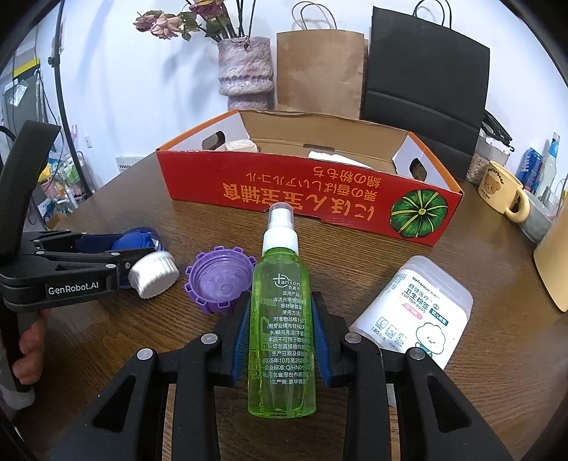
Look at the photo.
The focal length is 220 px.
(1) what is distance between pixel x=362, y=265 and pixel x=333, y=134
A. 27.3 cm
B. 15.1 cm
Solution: A
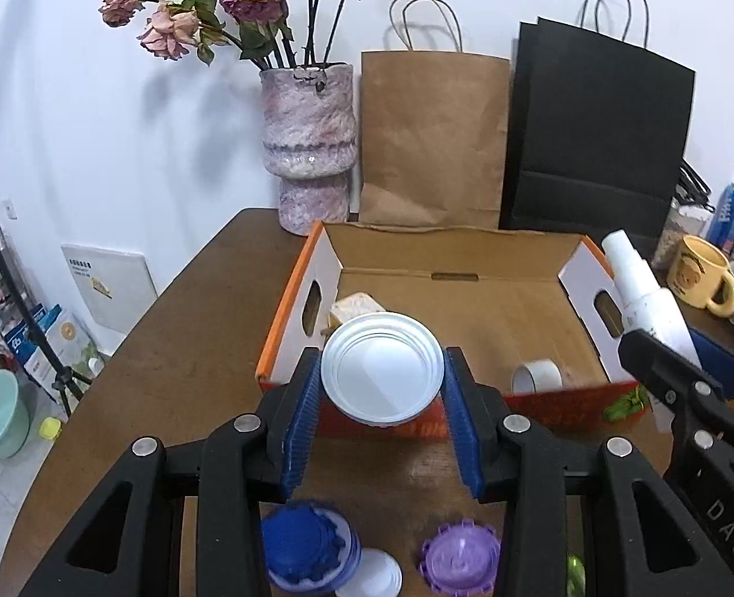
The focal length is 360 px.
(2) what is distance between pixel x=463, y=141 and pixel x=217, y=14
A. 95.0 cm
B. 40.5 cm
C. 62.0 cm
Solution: B
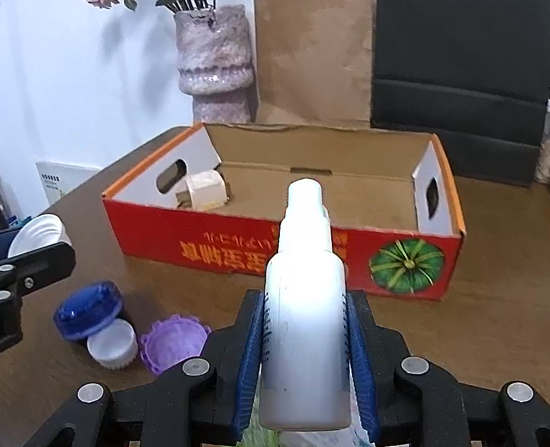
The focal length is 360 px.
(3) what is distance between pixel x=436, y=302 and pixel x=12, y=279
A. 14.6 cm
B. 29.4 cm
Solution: B
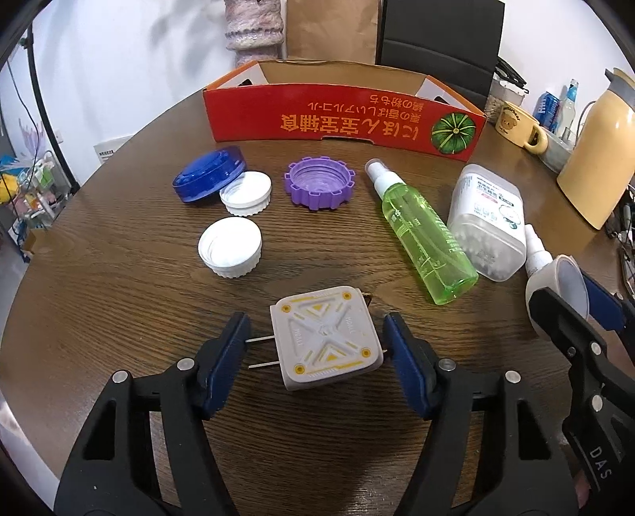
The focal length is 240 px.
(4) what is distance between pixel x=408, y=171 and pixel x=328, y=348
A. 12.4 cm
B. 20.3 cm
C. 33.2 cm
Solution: B
